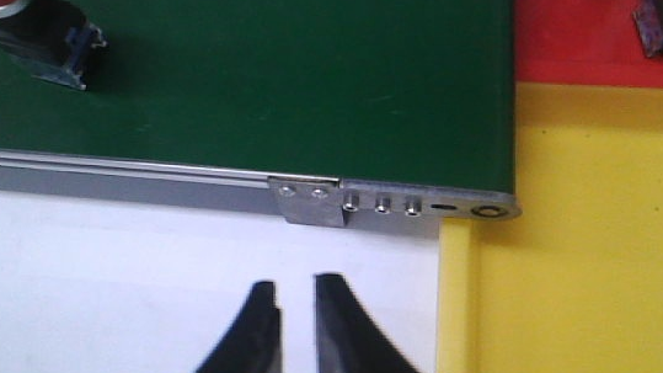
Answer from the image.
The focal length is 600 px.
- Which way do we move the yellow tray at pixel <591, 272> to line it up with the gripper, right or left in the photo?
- Left.
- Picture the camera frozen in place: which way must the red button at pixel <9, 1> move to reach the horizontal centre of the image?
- Right.
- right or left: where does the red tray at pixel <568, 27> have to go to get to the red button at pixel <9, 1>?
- Left.
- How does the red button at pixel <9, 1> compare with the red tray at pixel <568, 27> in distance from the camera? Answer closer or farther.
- Closer.
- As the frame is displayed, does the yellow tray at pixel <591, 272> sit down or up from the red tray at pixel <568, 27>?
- Down.
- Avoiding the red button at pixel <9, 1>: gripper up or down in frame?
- Down.
